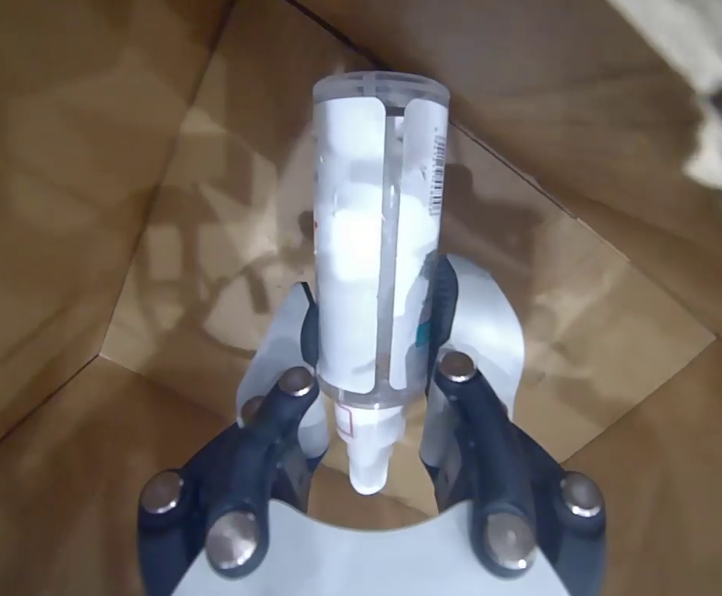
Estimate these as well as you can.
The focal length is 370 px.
Q1. What distance separates the surface at (x=331, y=273) from the camera? Tell me briefly.
A1. Around 10.5 centimeters.

Q2. closer one? the surface at (x=449, y=483) / the surface at (x=148, y=378)
Tell me briefly.
A2. The surface at (x=449, y=483) is nearer.

Q3. Depth difference? the surface at (x=617, y=545) vs. the surface at (x=218, y=503). Tell me briefly.
A3. About 11.2 centimeters further away.

Q4. Is the surface at (x=573, y=330) less than 40 centimeters out from the lens? Answer yes or no.
A4. yes

Q5. Compute the norm of the vector from the surface at (x=449, y=483) to the surface at (x=617, y=545). Tell me briefly.
A5. Estimated: 16.9 centimeters.

